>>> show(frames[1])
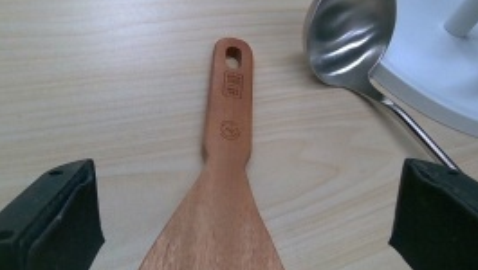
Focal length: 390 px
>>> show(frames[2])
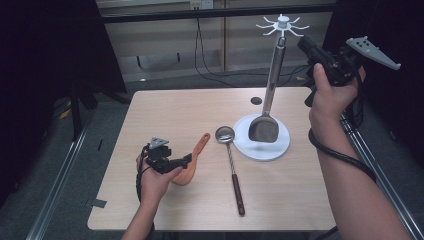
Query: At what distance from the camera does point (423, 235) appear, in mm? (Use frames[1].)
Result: 88
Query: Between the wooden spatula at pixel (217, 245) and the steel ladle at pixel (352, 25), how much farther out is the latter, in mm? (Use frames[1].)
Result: 86
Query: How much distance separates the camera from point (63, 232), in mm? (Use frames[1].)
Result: 74
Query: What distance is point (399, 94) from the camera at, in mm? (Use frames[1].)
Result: 266
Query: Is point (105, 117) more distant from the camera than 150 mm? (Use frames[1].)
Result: Yes.
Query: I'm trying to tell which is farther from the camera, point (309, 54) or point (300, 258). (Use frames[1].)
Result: point (309, 54)
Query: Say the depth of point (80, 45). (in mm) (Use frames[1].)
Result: 215
